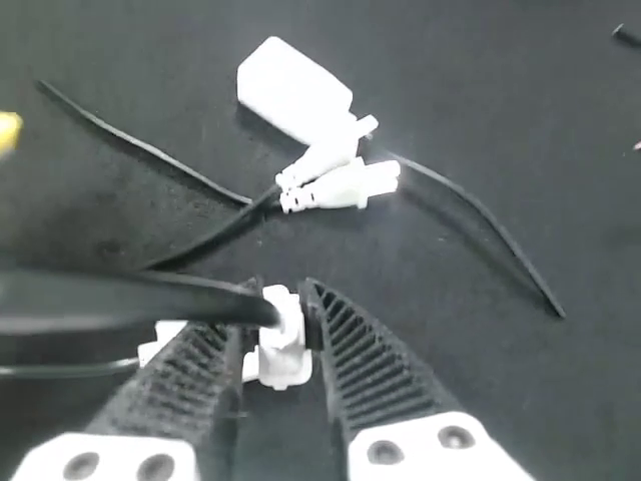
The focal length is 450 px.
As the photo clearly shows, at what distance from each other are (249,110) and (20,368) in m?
0.14

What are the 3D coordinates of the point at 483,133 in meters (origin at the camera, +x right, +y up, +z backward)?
(0.087, 0.051, -0.235)

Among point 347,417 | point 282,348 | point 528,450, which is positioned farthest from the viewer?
point 528,450

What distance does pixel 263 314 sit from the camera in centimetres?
9.6

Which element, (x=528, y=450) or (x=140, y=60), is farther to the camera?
(x=140, y=60)

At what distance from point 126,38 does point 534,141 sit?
213 mm

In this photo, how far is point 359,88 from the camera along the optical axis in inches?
9.23

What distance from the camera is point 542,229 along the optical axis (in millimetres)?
219

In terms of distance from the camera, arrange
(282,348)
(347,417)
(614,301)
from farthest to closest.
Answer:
(614,301) → (282,348) → (347,417)

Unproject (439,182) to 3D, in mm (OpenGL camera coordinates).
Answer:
(60, 25, -221)

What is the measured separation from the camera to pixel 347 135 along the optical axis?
200 mm

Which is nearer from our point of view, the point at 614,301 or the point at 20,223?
the point at 20,223

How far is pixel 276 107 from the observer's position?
208 millimetres

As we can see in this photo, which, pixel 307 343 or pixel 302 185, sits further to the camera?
pixel 302 185

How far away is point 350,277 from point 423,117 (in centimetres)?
9.6

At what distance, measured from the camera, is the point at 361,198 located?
20.0cm

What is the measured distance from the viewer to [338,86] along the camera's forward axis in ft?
0.69

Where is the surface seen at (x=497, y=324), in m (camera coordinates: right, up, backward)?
(0.079, -0.039, -0.198)

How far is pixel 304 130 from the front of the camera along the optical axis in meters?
0.21

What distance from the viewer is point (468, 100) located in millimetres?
242

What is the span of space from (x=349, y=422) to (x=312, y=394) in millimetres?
97

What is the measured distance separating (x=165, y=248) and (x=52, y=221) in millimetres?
46

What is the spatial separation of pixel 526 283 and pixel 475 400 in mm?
59
